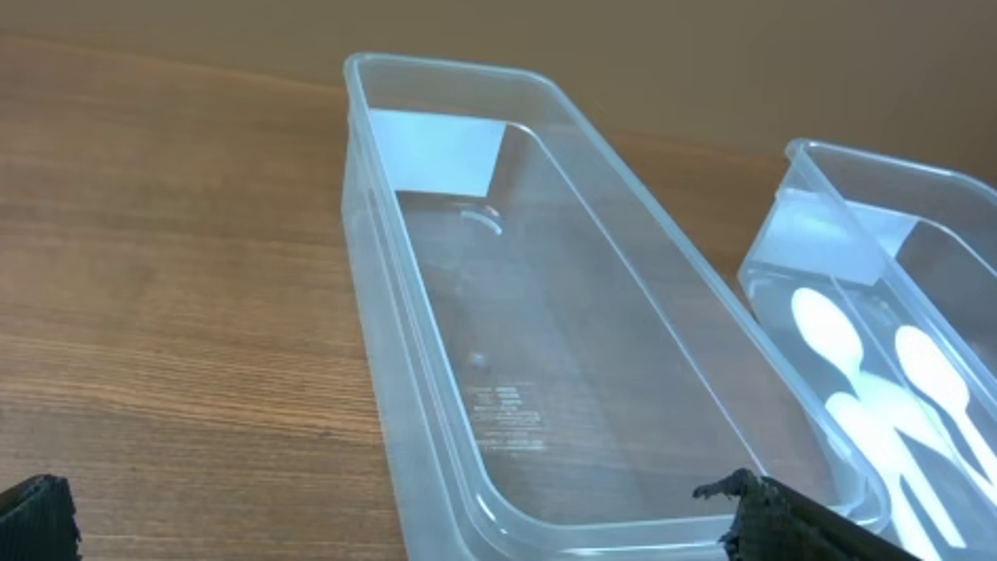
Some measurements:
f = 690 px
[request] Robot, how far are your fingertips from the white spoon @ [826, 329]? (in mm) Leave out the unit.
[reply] 424
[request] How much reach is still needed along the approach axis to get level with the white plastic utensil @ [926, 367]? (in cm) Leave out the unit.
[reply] 26.2
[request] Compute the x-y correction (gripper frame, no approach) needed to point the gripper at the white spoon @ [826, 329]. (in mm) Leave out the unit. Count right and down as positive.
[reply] (263, 151)
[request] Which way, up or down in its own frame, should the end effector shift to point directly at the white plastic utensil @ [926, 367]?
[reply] down
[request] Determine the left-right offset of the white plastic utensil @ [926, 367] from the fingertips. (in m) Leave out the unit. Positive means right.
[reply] 0.305
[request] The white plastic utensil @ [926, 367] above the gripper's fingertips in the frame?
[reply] yes
